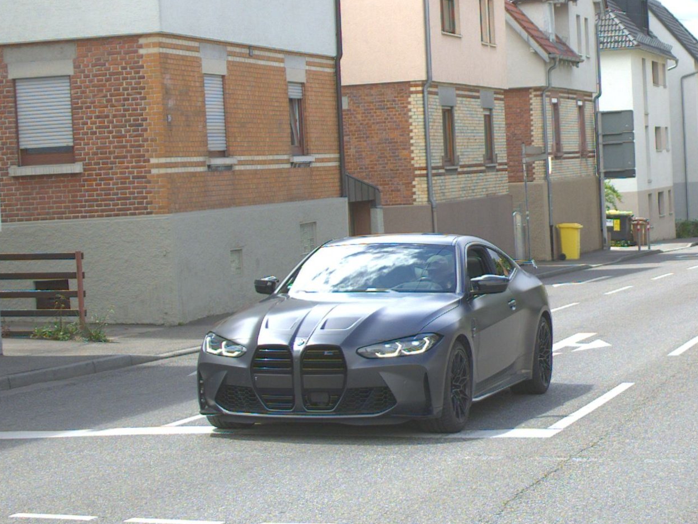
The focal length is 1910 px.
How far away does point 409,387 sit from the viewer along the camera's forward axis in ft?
42.9

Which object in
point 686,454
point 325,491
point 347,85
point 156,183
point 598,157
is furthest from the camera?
point 598,157

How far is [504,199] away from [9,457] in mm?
35507

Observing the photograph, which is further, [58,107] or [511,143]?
[511,143]

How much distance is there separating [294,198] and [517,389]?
60.5ft

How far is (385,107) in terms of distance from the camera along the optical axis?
4314 centimetres

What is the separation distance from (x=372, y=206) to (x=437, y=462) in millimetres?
26969

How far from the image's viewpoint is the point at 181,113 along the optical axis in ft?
93.4

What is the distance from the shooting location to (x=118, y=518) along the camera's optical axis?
1004 centimetres

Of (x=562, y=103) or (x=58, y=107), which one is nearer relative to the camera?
(x=58, y=107)

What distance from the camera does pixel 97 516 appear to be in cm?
1018

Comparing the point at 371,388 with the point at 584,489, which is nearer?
the point at 584,489

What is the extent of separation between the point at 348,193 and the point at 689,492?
25559 millimetres

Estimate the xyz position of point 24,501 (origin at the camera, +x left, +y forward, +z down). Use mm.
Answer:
(1808, 10729, 1325)

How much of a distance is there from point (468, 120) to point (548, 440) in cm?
3263

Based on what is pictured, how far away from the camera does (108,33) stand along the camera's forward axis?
2862 centimetres

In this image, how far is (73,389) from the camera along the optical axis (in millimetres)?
19144

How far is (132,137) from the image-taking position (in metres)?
28.7

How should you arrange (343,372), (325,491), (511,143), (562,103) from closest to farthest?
(325,491) < (343,372) < (511,143) < (562,103)

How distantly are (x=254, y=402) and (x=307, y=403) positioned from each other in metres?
0.61

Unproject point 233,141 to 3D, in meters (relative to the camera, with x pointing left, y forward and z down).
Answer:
(1.85, 30.62, -1.91)

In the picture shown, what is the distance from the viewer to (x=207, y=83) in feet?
96.6

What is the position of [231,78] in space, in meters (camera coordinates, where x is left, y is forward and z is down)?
(1.88, 30.58, -2.91)
